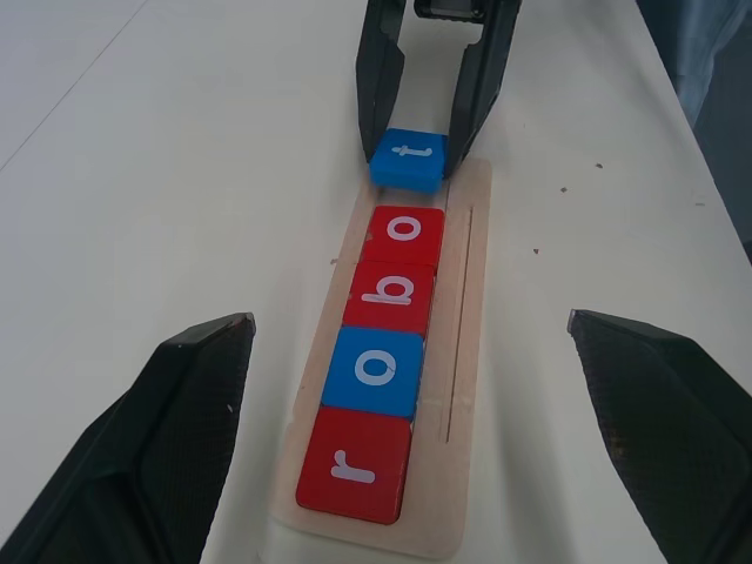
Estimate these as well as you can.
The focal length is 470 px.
Please estimate how far the red tile at x=354, y=470 lies from the wooden tray at x=429, y=528. Give it in mm.
27
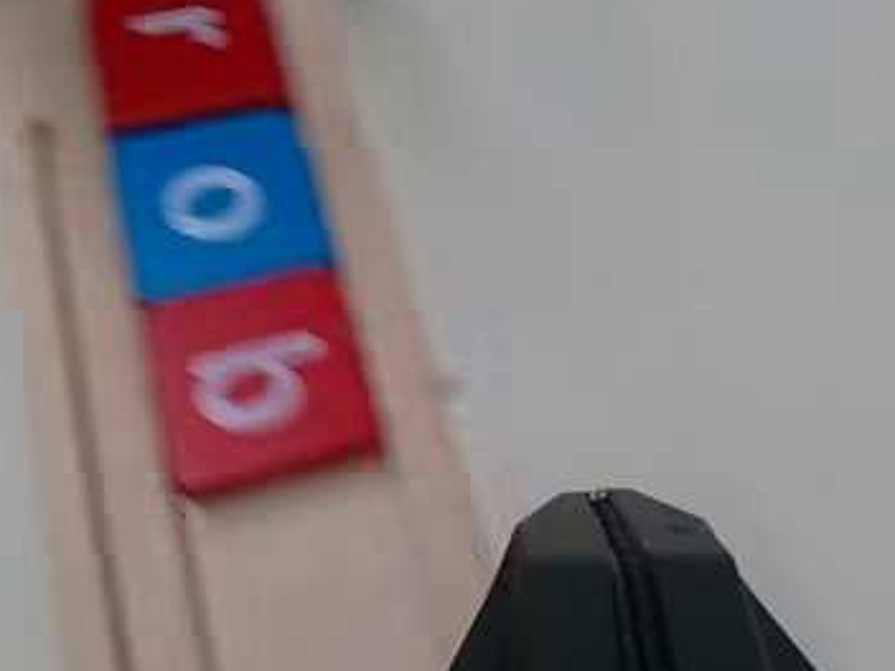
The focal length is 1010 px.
Please estimate how far the blue tile at x=219, y=202 lies from the red tile at x=260, y=379. Give it in mm.
30
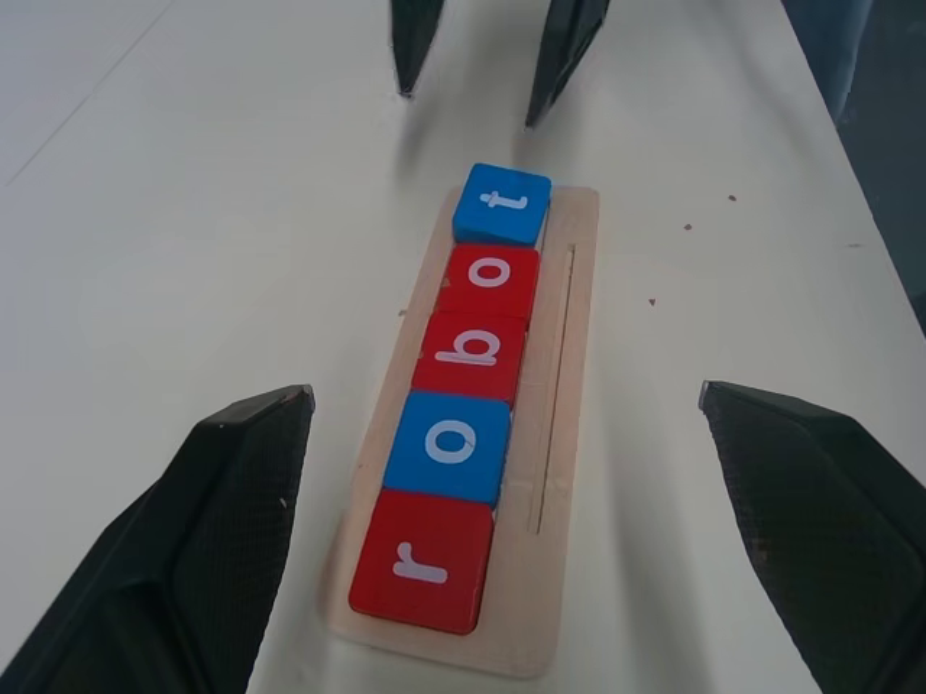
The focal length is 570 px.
Please estimate how far the red tile at x=420, y=574 lies from the blue tile at x=452, y=437. Give it in mm.
34
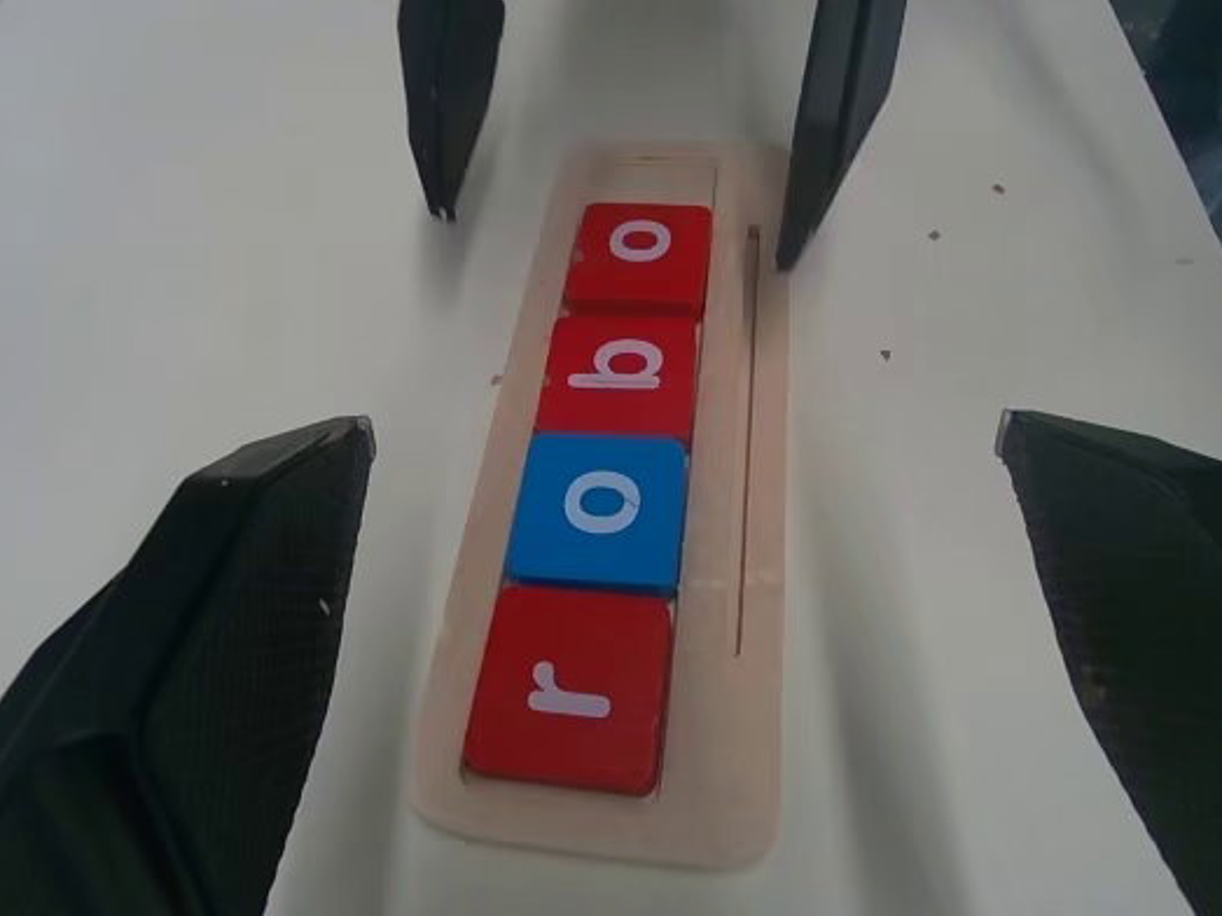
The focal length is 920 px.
Please estimate how far the blue tile at x=601, y=508 lies from the red tile at x=571, y=695. Give it in mm.
31
